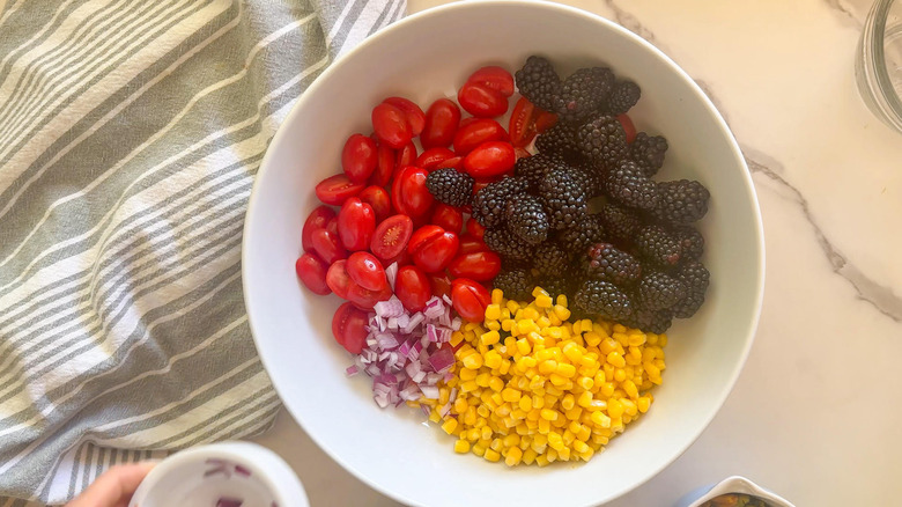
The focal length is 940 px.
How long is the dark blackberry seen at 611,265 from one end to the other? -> About 1.1 inches.
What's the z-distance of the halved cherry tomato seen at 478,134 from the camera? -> About 17.6 inches.
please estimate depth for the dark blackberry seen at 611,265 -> About 16.5 inches.
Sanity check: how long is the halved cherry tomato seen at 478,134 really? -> About 0.9 inches.
